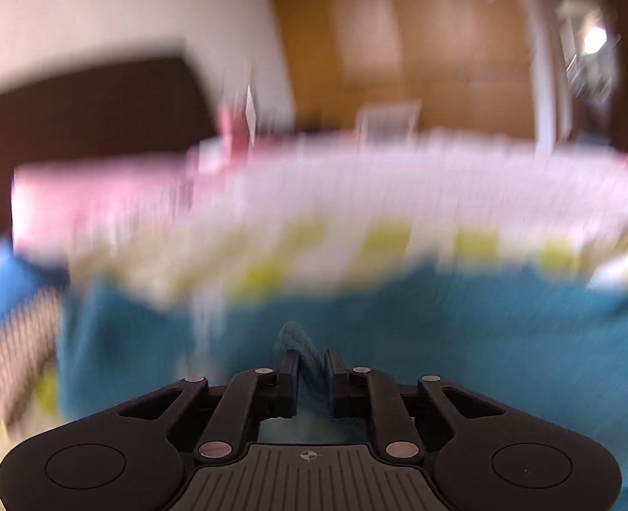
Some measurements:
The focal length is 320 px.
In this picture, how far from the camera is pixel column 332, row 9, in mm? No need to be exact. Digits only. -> 1627
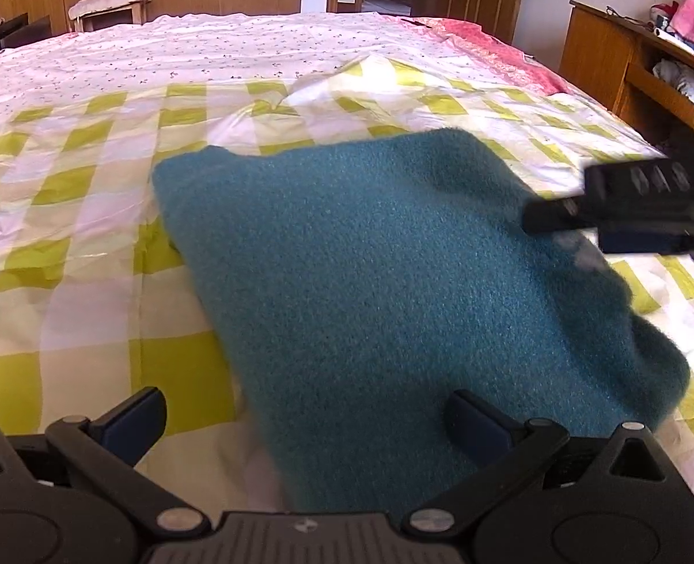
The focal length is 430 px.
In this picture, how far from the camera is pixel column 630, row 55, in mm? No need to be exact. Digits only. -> 1007
